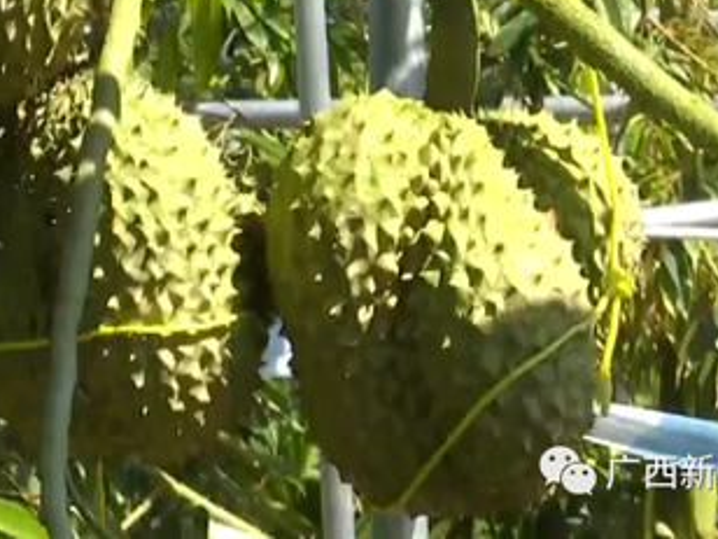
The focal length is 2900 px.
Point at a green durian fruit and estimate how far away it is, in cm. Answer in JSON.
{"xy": [425, 309], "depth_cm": 163.5}
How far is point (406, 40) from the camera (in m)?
1.908
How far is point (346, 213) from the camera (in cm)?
163.8
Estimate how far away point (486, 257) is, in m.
1.628
